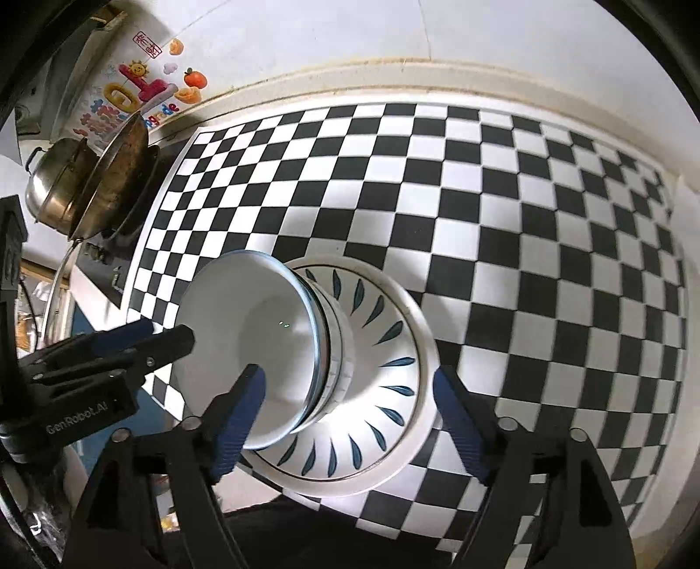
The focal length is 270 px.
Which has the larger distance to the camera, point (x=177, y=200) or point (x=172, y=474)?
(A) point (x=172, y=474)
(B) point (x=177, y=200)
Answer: B
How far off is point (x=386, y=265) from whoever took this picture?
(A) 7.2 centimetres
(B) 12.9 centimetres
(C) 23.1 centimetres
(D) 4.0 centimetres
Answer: C
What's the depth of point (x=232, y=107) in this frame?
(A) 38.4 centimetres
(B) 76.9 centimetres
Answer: A
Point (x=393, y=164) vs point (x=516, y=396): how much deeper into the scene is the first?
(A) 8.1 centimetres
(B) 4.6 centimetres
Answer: A
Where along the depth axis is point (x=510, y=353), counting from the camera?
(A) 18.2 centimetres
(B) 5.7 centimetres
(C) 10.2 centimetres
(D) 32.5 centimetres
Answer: A
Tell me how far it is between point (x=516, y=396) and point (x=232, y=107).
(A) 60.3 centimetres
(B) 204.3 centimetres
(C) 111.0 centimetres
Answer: A
